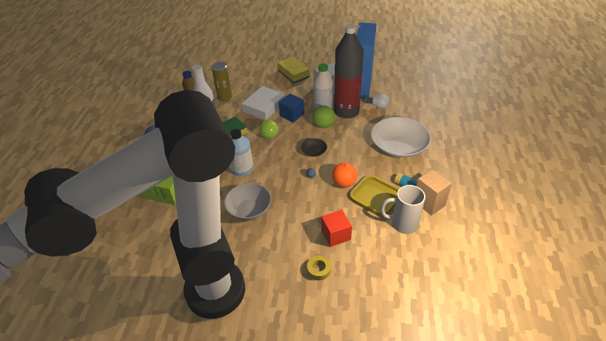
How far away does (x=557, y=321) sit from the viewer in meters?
0.989

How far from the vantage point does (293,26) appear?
199.5 centimetres

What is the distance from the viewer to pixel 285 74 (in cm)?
169.8

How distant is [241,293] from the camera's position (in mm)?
1028

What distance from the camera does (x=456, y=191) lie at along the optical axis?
1.268 metres

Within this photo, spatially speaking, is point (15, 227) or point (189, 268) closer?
point (15, 227)

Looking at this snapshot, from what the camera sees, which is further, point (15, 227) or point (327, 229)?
point (327, 229)

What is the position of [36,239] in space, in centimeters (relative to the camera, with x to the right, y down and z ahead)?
(-44.1, 11.5, 74.2)

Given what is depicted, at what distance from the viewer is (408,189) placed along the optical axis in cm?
114.4

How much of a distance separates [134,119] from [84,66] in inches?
18.23

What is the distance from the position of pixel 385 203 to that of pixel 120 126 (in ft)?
3.113

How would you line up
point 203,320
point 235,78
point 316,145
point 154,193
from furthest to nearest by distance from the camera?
point 235,78
point 316,145
point 154,193
point 203,320

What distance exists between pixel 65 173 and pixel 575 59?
1803 mm

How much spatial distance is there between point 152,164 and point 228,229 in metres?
0.507

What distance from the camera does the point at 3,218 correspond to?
4.105 ft

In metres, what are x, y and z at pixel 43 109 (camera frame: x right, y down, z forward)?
(-0.930, -0.217, 1.607)

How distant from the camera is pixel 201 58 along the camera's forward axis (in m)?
1.823
